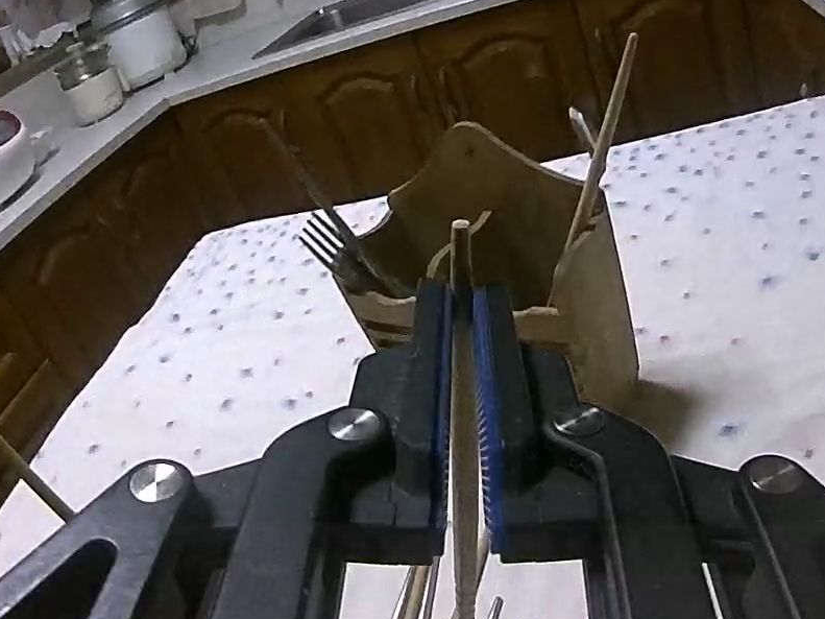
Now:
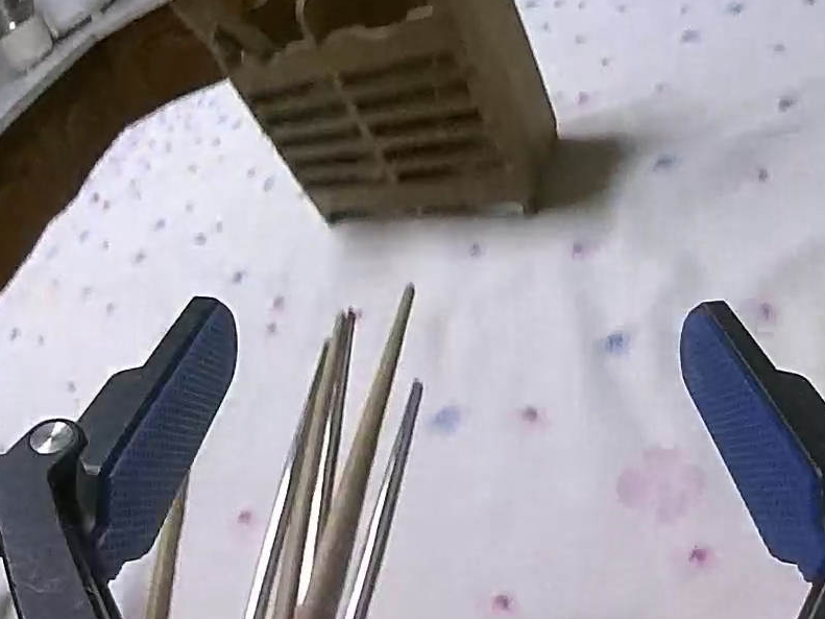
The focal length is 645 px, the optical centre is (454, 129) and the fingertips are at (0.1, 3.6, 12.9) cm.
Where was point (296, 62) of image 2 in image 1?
[418, 309]
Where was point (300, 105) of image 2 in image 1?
[415, 340]
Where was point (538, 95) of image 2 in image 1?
[627, 345]
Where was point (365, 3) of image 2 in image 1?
[488, 263]
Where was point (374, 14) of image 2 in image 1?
[497, 279]
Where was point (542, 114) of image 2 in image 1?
[629, 364]
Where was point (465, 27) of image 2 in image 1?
[581, 321]
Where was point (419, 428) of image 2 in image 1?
out of view
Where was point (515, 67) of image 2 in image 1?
[613, 330]
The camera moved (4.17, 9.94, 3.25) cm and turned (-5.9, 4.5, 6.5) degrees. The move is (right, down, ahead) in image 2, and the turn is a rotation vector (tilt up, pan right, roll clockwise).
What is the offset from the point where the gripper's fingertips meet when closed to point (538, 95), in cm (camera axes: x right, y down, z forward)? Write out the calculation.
In image 1: (627, 345)
Lens distortion: too large to triangulate
Depth by eye ≈ 33.9 cm
Right of the camera = (x - centre x) · depth / focal length = (538 - 454) · 33.9 / 645 = 4.4 cm
Down from the camera = (y - centre y) · depth / focal length = (95 - 129) · 33.9 / 645 = -1.8 cm
Offset = (right, down, depth) - fingertips = (4.4, -1.8, 33.9) - (0.1, 3.6, 12.9) = (4.3, -5.4, 21.0) cm
Between the fingers? no
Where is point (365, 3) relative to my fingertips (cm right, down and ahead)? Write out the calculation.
In image 1: (488, 263)
Lens distortion: small
Corrected for the turn = (488, 263) rotated by (5.9, -4.5, -6.5) degrees = (448, 193)
Parallax in y = 193 - 3 = 190 px
Pixels from centre = 193 - 129 = 64 px
Depth = (focal length · move down - pixels from centre · move ahead) / parallax = (645 · 9.94 - 64 · 3.25) / 190 = (6411.3 - 208) / 190 = 6203.3 / 190 = 32.6 cm
Right of the camera ≈ -4.6 cm
Down from the camera ≈ -6.5 cm
Offset = (right, down, depth) - fingertips = (-4.6, -6.5, 32.6) - (0.1, 3.6, 12.9) = (-4.7, -10.1, 19.7) cm
Between the fingers? no
